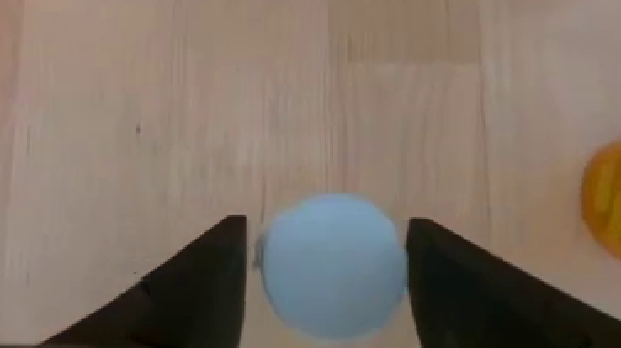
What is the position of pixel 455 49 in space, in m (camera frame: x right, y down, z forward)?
(0.045, -0.039, 0.170)

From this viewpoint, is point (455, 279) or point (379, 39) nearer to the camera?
point (455, 279)

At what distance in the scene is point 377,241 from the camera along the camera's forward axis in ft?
0.32

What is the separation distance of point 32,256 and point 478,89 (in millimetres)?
143

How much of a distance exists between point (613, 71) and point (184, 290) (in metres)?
0.16

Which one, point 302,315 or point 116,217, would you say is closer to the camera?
point 302,315

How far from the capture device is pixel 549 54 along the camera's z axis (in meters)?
0.17

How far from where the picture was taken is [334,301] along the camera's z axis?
0.10 meters

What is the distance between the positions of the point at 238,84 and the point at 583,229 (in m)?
0.11

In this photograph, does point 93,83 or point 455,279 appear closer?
point 455,279

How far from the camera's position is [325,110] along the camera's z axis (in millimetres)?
166

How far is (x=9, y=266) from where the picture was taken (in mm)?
155

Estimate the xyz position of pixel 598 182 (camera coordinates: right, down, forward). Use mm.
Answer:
(84, 2, 163)

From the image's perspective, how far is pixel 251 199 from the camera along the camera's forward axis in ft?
0.53

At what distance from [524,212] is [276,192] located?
7.4cm

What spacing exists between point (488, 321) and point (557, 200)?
109 millimetres

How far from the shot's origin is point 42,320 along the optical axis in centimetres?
15.4

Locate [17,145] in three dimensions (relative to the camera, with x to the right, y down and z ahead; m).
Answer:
(-0.088, -0.009, 0.158)

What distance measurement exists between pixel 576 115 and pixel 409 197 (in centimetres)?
5.8

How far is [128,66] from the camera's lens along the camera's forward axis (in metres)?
0.16

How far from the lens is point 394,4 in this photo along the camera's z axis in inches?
6.72
